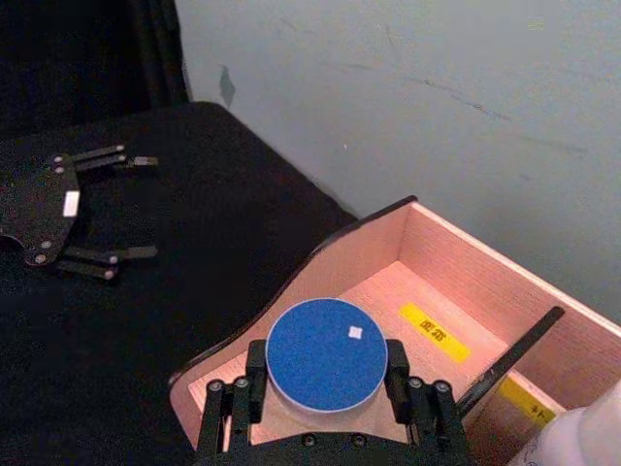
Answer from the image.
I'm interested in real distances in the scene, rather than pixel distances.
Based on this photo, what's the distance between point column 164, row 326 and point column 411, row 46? It's about 32.3 centimeters.
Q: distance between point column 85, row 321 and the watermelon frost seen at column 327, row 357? roughly 29.0 centimeters
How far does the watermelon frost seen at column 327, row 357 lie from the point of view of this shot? Estimated at 14.8 centimeters.
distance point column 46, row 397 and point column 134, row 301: Looks like 10.2 centimeters.
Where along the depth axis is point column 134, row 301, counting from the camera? About 36.5 centimeters.
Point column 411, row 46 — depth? 31.4 centimeters from the camera.
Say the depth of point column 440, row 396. 13.1 centimeters.
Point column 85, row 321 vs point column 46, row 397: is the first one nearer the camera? No
